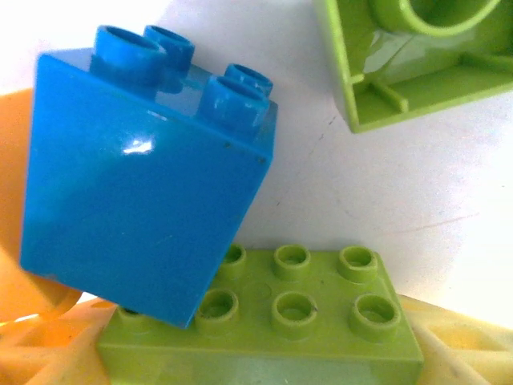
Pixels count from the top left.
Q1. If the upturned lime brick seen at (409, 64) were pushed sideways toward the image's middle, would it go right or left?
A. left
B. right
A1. A. left

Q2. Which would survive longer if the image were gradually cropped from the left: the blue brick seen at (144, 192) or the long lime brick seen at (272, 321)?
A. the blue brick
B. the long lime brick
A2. B. the long lime brick

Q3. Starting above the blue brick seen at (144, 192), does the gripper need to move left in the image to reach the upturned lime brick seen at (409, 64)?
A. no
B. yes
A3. A. no

